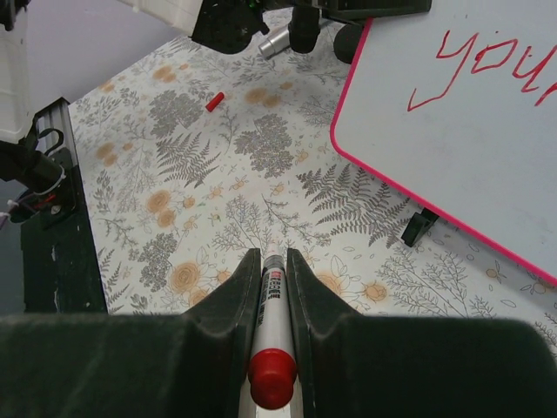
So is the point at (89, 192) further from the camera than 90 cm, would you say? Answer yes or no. No.
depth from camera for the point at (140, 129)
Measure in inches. 25.1
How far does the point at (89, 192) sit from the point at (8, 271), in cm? 17.1
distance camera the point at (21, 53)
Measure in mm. 423
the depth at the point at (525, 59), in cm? 24.2
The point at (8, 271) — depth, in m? 0.538
